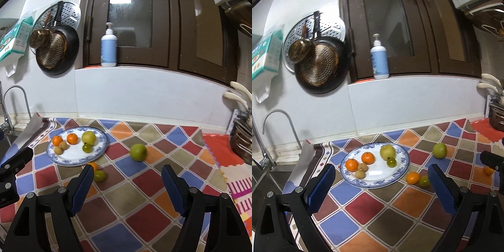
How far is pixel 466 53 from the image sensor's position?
0.441 m

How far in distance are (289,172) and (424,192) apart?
0.517 metres

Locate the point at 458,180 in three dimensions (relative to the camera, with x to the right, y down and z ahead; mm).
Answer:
(209, 140, 231)

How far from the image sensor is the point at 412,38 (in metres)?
0.416

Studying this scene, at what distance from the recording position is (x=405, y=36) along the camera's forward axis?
1.376 ft

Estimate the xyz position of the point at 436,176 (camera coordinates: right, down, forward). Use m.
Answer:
(0.049, 0.041, 0.084)

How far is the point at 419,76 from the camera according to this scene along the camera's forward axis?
42.3 cm

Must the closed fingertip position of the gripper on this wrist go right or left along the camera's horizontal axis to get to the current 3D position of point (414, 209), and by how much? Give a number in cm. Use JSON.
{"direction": "right", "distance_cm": 7.2}

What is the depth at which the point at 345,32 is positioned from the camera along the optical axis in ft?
1.094

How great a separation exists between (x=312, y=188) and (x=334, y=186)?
0.265m

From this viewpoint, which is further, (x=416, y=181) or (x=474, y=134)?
(x=474, y=134)

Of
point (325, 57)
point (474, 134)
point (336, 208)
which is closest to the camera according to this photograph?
point (336, 208)

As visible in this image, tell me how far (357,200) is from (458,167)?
0.294 metres

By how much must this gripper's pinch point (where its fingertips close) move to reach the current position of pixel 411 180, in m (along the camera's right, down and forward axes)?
(0.075, 0.087, 0.125)

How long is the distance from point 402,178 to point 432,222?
0.482ft

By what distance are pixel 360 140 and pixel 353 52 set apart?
36.3 cm

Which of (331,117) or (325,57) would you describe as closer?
(325,57)

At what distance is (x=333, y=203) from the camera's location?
23.3 cm

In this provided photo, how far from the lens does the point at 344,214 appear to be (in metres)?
0.203

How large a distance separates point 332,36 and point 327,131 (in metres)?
0.386

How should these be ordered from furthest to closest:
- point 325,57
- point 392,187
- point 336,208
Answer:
point 325,57, point 392,187, point 336,208

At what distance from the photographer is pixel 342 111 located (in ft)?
1.467

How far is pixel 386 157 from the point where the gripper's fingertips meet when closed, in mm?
224

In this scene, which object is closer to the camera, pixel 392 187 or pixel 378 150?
pixel 392 187

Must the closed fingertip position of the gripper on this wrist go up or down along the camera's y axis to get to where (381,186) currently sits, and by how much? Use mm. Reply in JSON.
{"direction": "down", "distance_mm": 104}

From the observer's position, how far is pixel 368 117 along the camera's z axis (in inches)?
18.32

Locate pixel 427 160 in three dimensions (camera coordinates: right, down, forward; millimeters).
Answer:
(153, 106, 337)
